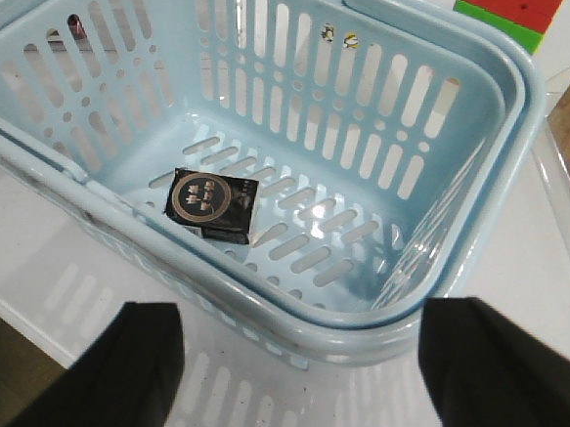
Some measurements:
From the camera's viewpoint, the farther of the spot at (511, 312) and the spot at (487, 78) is the spot at (511, 312).
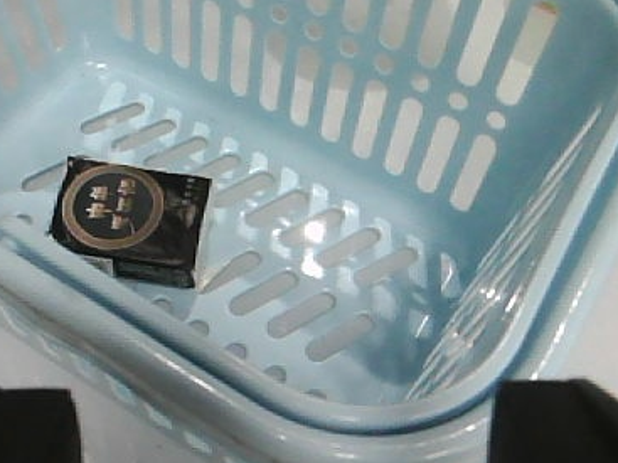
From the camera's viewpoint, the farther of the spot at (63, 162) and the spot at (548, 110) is the spot at (63, 162).
